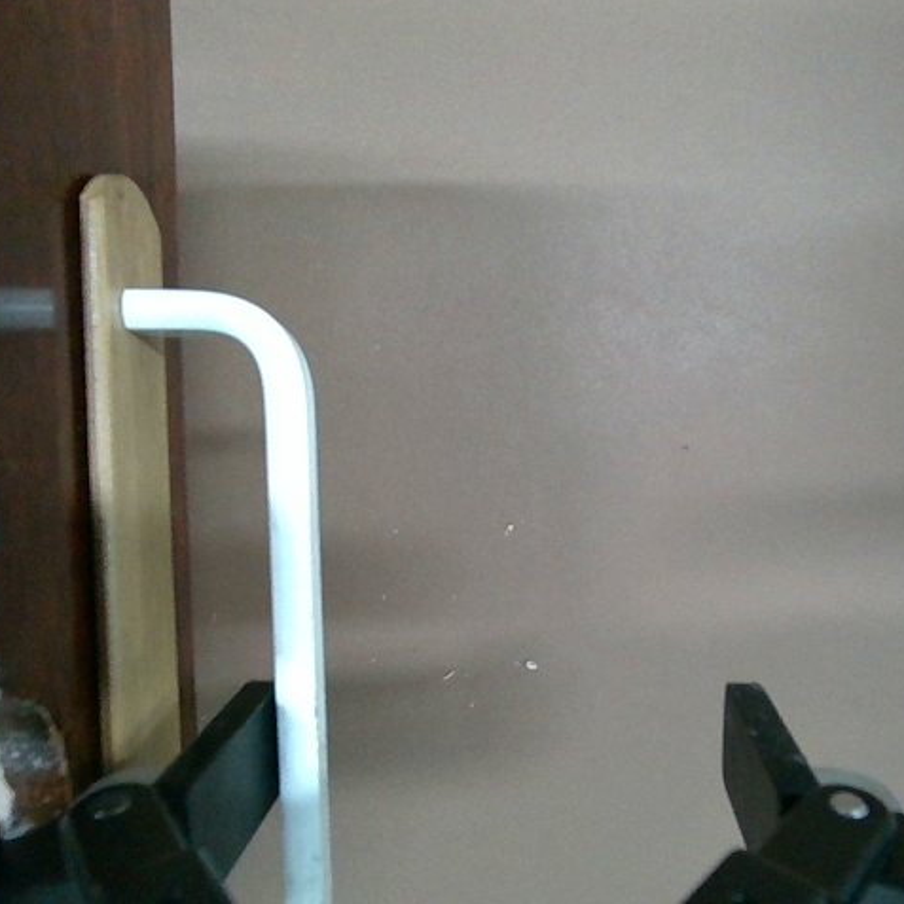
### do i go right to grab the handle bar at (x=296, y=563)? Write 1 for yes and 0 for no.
0

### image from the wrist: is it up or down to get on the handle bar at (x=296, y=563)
up

